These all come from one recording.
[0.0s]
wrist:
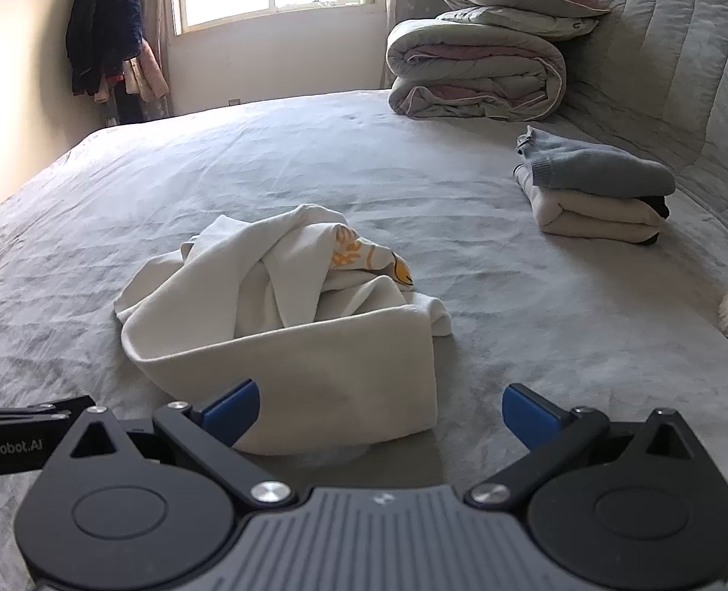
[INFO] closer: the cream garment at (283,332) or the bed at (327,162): cream garment
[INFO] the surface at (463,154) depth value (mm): 643
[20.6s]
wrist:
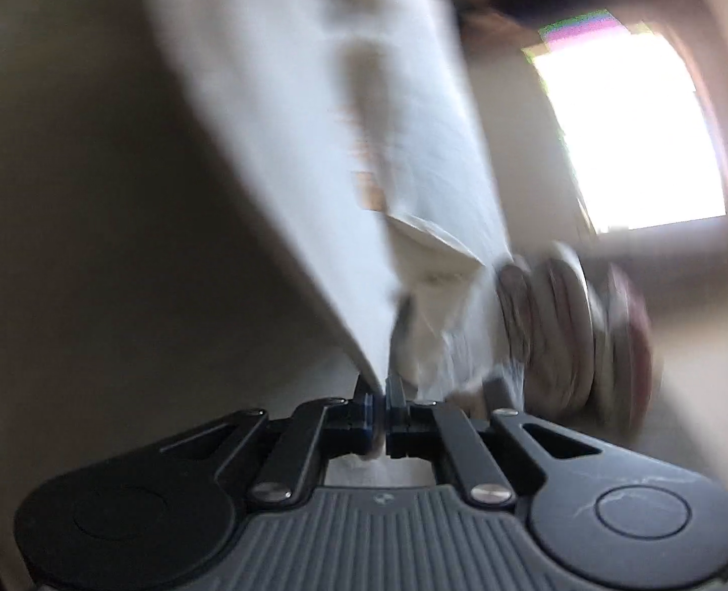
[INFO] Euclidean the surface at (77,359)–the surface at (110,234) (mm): 61
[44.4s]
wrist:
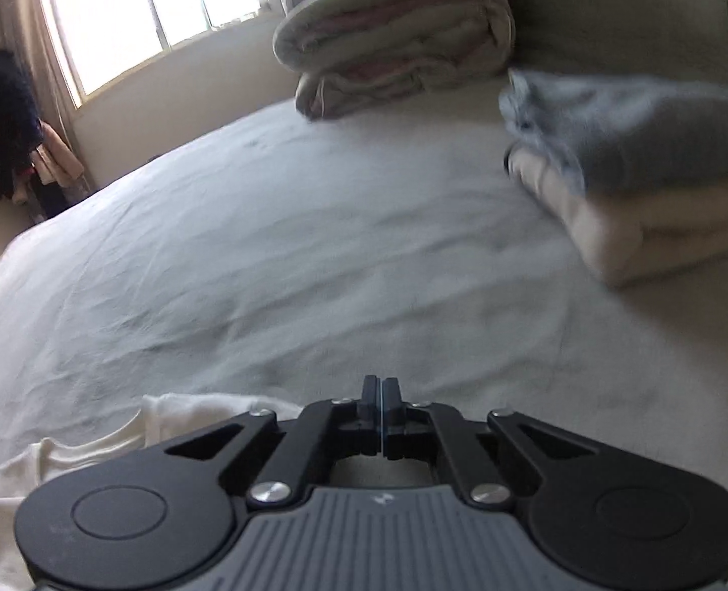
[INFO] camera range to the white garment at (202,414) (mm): 188
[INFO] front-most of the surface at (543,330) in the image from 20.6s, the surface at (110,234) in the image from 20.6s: surface at (110,234) in the image from 20.6s
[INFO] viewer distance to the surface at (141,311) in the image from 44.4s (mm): 342
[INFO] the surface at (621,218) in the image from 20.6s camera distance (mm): 2161
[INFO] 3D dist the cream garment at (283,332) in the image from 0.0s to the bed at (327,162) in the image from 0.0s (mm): 521
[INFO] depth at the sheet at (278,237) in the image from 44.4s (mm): 366
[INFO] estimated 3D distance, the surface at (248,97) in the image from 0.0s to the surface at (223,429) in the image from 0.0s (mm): 2580
